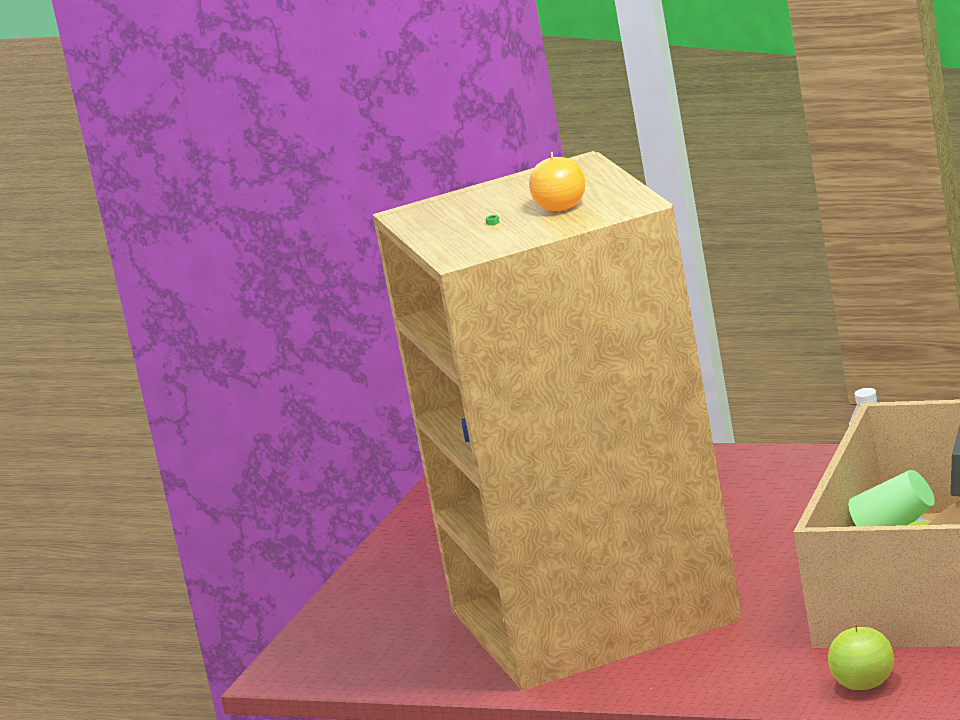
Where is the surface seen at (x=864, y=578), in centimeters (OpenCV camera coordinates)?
(49.8, 28.3, 482.1)

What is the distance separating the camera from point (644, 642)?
4.960m

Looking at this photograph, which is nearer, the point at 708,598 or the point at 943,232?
the point at 708,598

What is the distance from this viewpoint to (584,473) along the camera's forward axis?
4.853m

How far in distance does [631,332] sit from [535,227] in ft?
0.604

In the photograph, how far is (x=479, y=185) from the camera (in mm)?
4988

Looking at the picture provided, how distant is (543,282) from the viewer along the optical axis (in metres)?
4.750

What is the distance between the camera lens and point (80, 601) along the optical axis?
23.178ft

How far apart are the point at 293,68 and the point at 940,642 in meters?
1.532

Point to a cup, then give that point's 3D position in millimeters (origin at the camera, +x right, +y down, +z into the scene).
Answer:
[893,502], at (554, 191, 4990)

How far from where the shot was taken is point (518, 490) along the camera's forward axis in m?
4.829

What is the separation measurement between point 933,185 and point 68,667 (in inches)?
72.64

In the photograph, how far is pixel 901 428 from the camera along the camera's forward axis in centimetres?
515.2

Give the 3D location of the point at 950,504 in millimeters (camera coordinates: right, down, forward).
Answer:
(654, 201, 5177)

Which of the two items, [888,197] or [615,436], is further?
[888,197]

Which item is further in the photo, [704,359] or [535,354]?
[704,359]

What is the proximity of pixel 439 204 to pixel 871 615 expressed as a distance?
0.786 meters

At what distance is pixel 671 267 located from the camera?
4.804 metres
